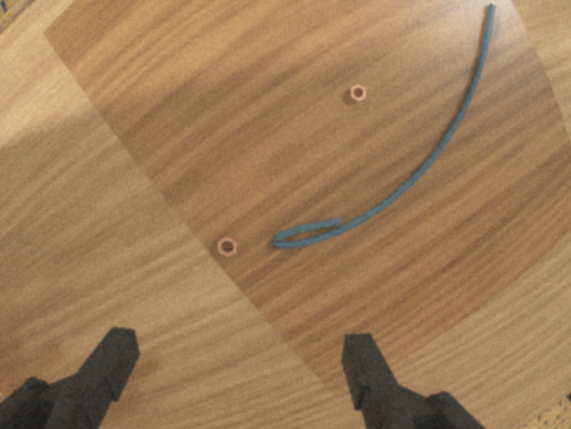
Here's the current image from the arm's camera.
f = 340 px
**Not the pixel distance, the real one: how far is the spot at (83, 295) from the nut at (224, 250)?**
The distance of the spot at (83, 295) from the nut at (224, 250) is about 128 millimeters.

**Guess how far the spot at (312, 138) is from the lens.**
In this image, the depth of the spot at (312, 138) is roughly 217 millimeters.

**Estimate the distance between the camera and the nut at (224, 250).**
The nut at (224, 250) appears at a camera distance of 230 millimeters.

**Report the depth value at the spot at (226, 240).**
Judging by eye, the spot at (226, 240) is 225 millimeters from the camera.

